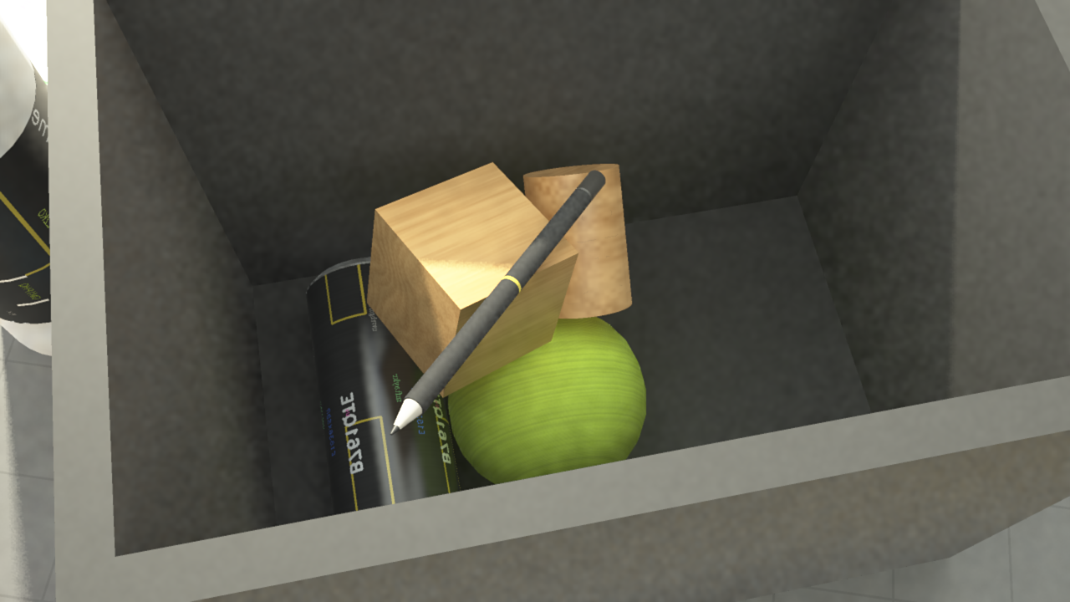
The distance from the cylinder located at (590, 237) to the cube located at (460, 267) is 6.3 cm.
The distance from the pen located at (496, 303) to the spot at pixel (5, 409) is 27.6 cm.
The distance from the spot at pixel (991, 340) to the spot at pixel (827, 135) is 14.5 cm.
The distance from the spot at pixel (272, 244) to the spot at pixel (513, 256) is 15.5 cm.
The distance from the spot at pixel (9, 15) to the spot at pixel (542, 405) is 35.6 cm.
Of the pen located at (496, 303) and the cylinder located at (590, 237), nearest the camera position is the pen.
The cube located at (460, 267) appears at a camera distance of 36.3 cm.
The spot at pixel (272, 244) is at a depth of 48.0 cm.
